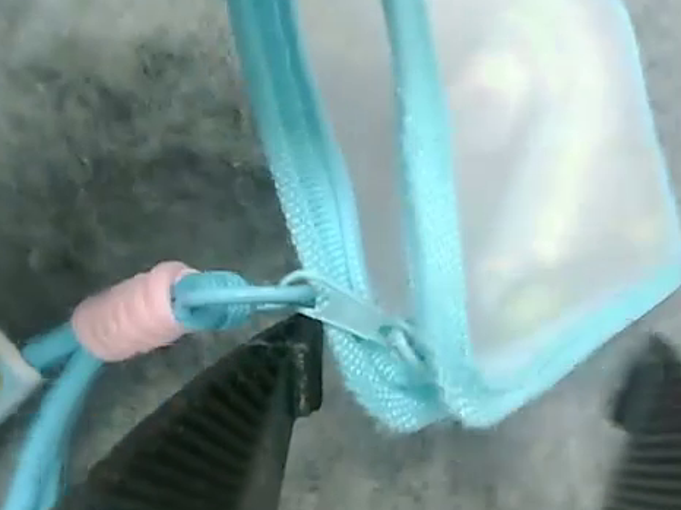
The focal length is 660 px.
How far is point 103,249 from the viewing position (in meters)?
0.179

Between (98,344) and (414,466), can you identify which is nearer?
(98,344)

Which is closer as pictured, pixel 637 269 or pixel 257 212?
pixel 257 212

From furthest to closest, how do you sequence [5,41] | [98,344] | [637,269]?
1. [637,269]
2. [5,41]
3. [98,344]

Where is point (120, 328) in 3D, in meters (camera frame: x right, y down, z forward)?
(-0.047, 0.016, 0.147)

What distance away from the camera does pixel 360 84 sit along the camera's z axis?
0.215 m

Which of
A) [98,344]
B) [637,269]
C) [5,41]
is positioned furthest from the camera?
[637,269]

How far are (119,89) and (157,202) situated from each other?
0.114ft

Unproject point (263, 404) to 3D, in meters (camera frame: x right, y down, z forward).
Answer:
(-0.012, 0.024, 0.108)

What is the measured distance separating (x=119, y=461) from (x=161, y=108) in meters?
0.126

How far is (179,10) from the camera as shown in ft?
0.669

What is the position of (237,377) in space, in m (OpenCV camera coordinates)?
(-0.017, 0.020, 0.112)

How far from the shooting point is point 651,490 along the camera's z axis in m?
0.082

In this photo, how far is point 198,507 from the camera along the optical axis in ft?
0.287

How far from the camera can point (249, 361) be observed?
0.116 meters

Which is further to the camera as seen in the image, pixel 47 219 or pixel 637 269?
pixel 637 269

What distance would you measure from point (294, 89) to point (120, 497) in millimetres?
80

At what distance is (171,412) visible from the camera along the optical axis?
0.337ft

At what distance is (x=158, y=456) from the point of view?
94 mm

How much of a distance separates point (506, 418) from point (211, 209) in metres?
0.117

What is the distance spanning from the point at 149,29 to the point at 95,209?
0.058 metres

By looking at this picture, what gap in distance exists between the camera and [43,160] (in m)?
0.179

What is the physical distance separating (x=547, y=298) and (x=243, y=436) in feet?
0.502
